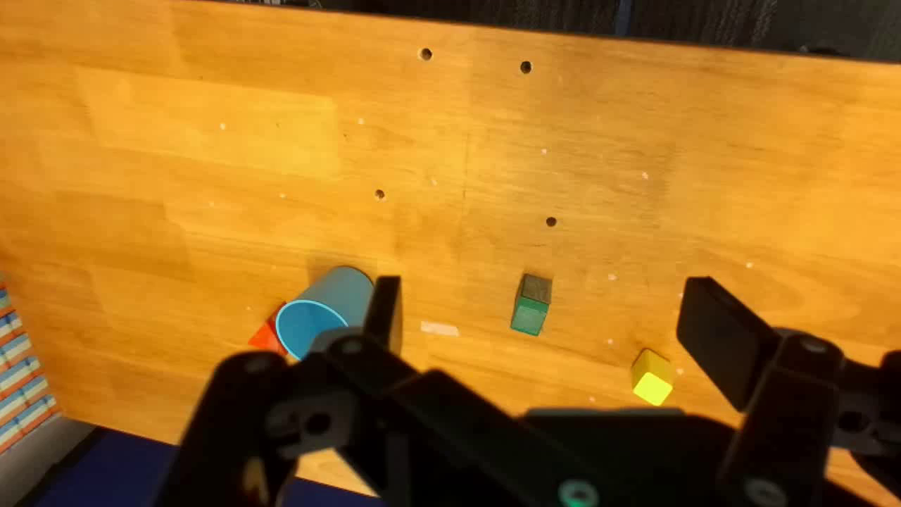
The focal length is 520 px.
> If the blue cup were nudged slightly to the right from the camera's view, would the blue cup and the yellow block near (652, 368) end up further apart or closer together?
closer together
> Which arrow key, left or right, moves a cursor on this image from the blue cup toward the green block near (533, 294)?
right
